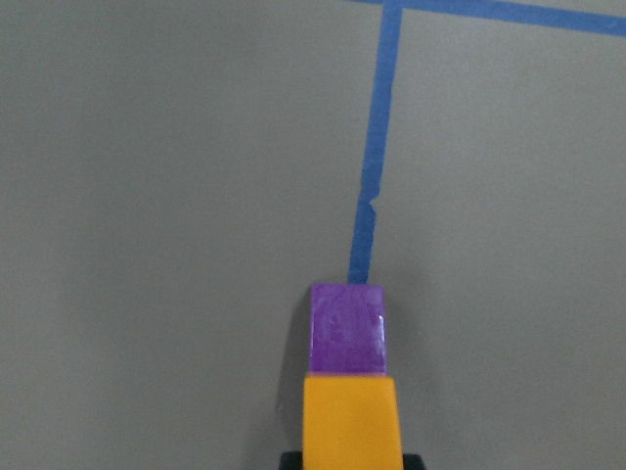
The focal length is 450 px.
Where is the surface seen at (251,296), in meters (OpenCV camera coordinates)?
(-0.029, 0.030, 0.212)

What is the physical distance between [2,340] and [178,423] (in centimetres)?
9.2

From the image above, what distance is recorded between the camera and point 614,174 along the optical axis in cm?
21.7

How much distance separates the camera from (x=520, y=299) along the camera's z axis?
0.696 feet

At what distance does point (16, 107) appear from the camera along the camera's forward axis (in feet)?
0.723

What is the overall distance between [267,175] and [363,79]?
0.066 metres

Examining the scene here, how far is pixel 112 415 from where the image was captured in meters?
0.207

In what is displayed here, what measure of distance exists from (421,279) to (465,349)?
0.124 ft

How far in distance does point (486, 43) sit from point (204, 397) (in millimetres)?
217

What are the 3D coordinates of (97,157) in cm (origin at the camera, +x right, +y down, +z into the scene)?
(-10.4, -3.7, 21.7)

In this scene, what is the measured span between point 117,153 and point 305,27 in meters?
0.110

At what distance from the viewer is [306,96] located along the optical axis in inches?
8.63

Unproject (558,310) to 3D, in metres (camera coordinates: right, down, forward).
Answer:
(0.115, 0.036, 0.212)

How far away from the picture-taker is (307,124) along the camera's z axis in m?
0.218

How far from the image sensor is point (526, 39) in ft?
0.727

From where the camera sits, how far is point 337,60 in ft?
0.723

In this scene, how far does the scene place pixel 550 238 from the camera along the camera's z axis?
0.214m

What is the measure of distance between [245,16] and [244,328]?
0.152 meters
